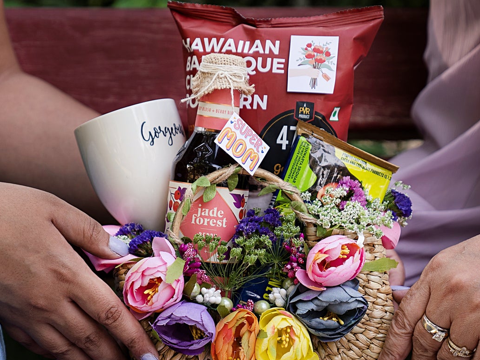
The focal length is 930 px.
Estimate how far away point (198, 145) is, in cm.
72.7
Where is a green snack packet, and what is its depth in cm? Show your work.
Position in the image: (332, 164)
Edges: (289, 157), (391, 176)
Size in the image = sqrt((391 - 289)^2 + (176 - 157)^2) = 104 px
Real size: about 8.2 cm
Distance from the camera = focal length * real size / size in the image = 930 * 8.2 / 104 = 73.3 cm
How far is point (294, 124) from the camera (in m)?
0.76
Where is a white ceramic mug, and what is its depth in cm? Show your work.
Position in the image: (132, 159)
Edges: (130, 221), (137, 104)
Size in the image = sqrt((137 - 130)^2 + (221 - 104)^2) = 117 px
Real size: about 9.4 cm
Distance from the camera = focal length * real size / size in the image = 930 * 9.4 / 117 = 74.7 cm
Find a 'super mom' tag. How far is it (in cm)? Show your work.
Position in the image: (243, 144)
Edges: (226, 122), (258, 167)
Size in the image = sqrt((258 - 226)^2 + (167 - 122)^2) = 55 px
Real size: about 4.2 cm
Distance from the camera = focal length * real size / size in the image = 930 * 4.2 / 55 = 71.0 cm
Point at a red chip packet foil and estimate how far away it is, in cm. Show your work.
Position in the image: (282, 66)
Edges: (182, 41), (352, 85)
Size in the image = sqrt((352 - 182)^2 + (85 - 41)^2) = 176 px
Real size: about 14.4 cm
Distance from the camera = focal length * real size / size in the image = 930 * 14.4 / 176 = 76.1 cm
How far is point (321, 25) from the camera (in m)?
0.77
